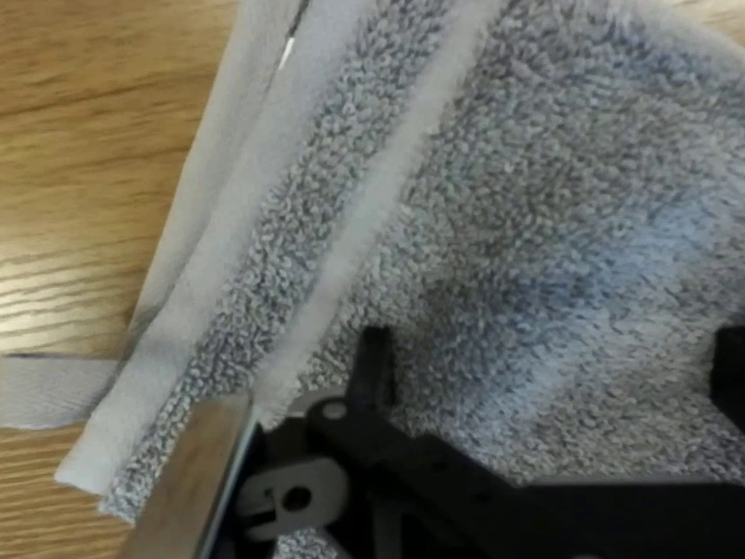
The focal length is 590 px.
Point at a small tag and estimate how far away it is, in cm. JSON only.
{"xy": [56, 390], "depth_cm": 17.1}
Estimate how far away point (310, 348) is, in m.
0.161
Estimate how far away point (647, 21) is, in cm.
13.9
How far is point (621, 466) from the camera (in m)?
0.168
